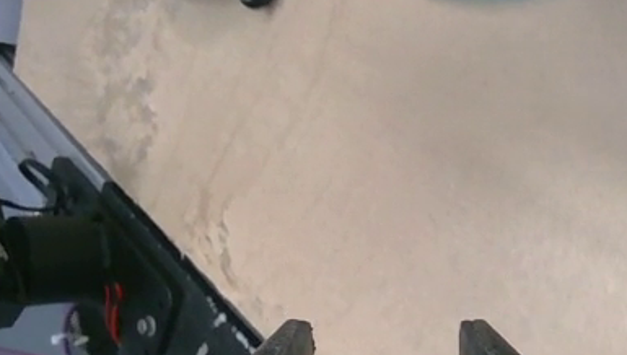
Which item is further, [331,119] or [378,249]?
[331,119]

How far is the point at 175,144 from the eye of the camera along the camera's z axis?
478mm

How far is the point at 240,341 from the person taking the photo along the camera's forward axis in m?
0.419

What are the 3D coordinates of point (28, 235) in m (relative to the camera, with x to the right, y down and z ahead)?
(-0.184, 0.039, 0.482)

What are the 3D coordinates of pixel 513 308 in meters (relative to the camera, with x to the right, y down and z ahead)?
(0.083, 0.054, 0.282)

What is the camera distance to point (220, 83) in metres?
0.440

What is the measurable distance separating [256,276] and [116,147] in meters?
0.185

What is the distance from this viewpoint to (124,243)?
0.504 meters

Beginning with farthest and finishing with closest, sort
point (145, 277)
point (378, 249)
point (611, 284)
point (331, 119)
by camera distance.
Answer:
1. point (145, 277)
2. point (331, 119)
3. point (378, 249)
4. point (611, 284)

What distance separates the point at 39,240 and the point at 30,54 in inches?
9.17

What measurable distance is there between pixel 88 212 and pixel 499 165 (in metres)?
0.349

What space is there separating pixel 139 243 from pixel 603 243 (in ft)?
1.108

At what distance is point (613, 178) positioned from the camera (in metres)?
0.252

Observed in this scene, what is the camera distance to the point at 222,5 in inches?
17.30

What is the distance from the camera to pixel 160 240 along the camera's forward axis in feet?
1.619

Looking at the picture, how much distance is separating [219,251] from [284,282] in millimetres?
65

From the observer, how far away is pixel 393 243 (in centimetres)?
33.3

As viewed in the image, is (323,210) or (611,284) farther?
(323,210)

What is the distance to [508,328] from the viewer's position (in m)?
0.284

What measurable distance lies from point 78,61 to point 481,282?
0.406 metres

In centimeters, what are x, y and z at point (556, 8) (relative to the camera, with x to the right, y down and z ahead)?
(9.4, -6.5, 27.2)

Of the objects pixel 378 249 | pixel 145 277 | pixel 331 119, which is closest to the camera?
pixel 378 249
